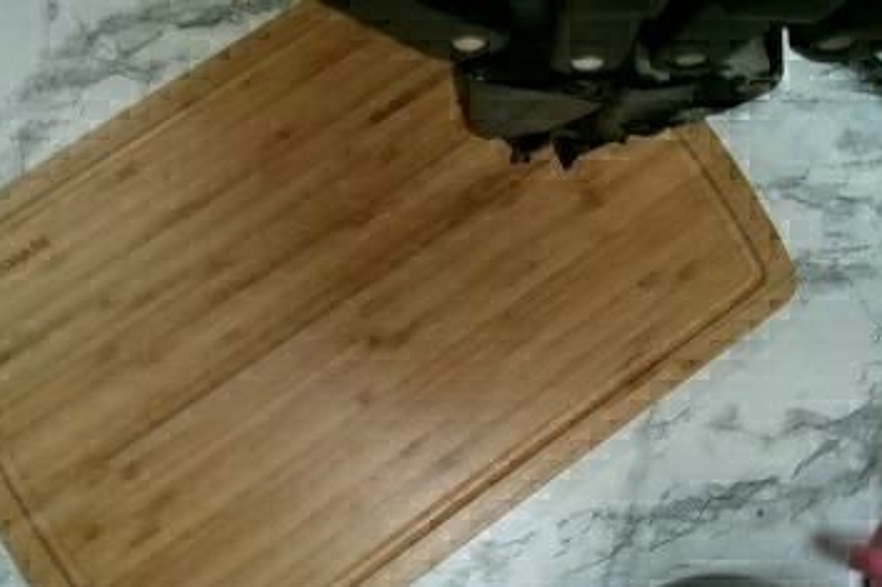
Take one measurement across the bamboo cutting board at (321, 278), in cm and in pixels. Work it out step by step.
True size ≈ 29.0 cm
Endpoints: (193, 76), (479, 527)
Size in the image = √((479 - 193)² + (527 - 76)²) = 534 px
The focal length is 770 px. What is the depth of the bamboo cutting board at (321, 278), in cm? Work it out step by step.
Distance from the camera = focal length × true size / size in the image = 770 × 29.0 / 534 = 41.8 cm
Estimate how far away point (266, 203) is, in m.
0.417
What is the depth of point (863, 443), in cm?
40.9
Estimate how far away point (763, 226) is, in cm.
42.0
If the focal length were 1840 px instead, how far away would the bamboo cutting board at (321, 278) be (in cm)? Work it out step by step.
Distance from the camera = focal length × true size / size in the image = 1840 × 29.0 / 534 = 99.9 cm
